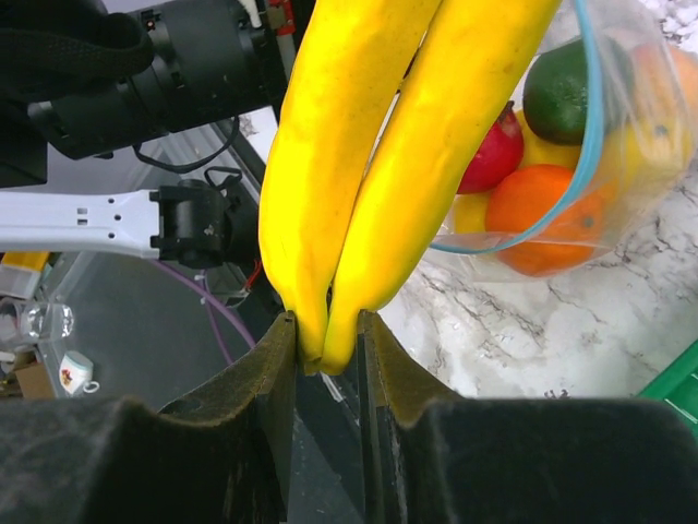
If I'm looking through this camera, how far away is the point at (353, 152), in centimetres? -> That's 13.6 centimetres.
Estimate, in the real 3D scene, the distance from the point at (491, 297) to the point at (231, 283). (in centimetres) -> I'd say 34.2 centimetres.
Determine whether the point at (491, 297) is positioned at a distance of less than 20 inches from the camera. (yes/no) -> Yes
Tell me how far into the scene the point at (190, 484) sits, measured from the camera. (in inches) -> Estimated at 2.1 inches.
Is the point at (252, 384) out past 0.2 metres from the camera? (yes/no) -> No
